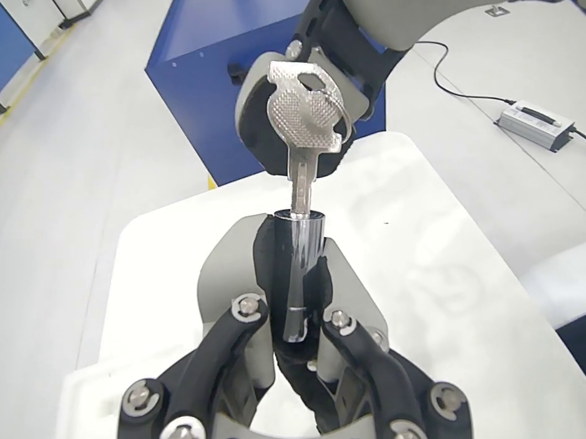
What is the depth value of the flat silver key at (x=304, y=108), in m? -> 0.101 m
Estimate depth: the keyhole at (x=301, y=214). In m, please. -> 0.114 m
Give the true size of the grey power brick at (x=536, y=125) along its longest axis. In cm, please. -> 28.5 cm
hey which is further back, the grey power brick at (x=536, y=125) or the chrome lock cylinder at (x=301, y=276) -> the grey power brick
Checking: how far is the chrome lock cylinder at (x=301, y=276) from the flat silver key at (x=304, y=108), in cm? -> 6.0 cm
